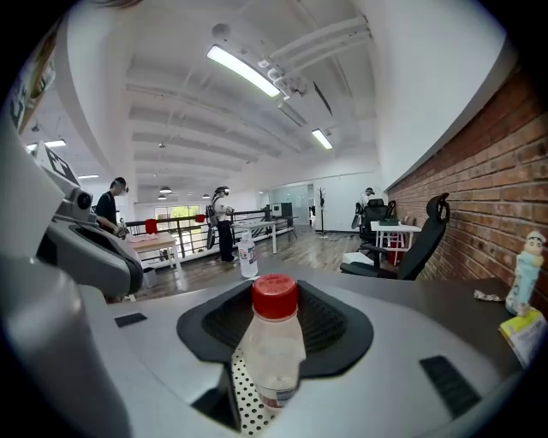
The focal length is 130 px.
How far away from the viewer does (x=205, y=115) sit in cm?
260.7

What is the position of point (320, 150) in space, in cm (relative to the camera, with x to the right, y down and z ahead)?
(176.3, -266.2, 463.2)

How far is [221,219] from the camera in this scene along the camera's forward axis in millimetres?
2369

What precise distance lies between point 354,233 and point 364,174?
2.058m

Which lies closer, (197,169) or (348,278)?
(348,278)

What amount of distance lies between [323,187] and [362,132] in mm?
2374

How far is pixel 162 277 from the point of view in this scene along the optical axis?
173.1cm

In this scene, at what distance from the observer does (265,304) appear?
0.081 m

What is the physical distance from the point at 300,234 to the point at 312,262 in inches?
101.54

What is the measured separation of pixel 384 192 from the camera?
10.620 ft

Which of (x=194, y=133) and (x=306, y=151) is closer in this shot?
(x=194, y=133)

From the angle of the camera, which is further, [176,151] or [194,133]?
[176,151]

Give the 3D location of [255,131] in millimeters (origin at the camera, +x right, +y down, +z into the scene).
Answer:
(-676, -2870, 3771)

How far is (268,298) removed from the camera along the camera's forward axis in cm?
8.0

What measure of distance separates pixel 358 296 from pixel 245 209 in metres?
5.674

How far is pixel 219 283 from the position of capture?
0.497 metres

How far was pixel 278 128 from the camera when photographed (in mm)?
3582

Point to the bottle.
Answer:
(272, 347)
